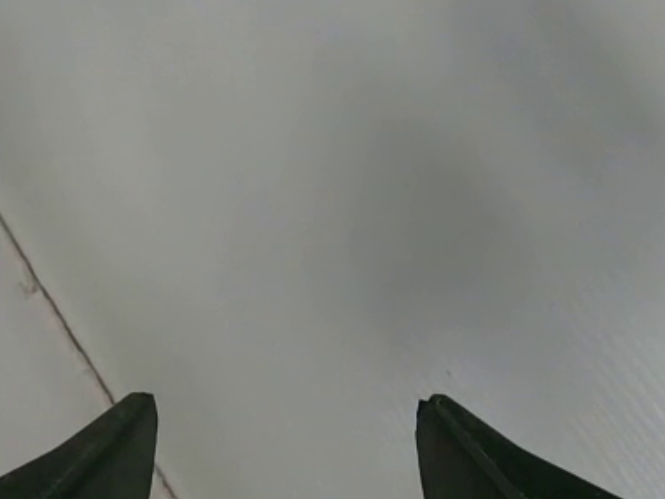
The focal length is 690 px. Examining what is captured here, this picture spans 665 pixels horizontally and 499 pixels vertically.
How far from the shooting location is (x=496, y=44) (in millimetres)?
314

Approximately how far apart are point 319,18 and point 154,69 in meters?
0.10

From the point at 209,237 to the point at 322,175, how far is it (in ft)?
0.25

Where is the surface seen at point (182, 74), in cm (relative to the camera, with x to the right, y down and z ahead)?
(-8.2, -9.5, 38.0)

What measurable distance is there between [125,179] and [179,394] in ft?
0.43

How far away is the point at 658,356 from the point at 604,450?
0.163ft

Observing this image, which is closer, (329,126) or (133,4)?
(329,126)

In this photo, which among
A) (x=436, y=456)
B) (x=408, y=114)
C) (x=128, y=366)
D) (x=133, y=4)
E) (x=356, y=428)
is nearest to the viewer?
(x=436, y=456)

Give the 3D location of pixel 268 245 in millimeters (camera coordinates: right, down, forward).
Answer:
(-34, -1, 370)

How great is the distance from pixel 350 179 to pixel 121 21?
0.541 feet

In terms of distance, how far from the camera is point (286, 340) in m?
0.37

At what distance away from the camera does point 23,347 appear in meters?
0.45

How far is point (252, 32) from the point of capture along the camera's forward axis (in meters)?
0.36

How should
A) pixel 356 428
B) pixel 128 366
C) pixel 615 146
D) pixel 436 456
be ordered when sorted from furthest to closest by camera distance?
pixel 128 366 → pixel 356 428 → pixel 615 146 → pixel 436 456

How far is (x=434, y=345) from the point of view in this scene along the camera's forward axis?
0.34m

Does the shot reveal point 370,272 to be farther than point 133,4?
No

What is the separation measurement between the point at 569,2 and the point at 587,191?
7.9 centimetres

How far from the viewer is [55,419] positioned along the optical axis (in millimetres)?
442

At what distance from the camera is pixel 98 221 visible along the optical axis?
0.41 meters

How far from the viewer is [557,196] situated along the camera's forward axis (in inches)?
12.19

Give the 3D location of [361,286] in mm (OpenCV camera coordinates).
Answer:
(14, 19, 350)

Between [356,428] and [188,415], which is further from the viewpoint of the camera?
[188,415]

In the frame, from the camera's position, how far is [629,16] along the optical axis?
293 millimetres
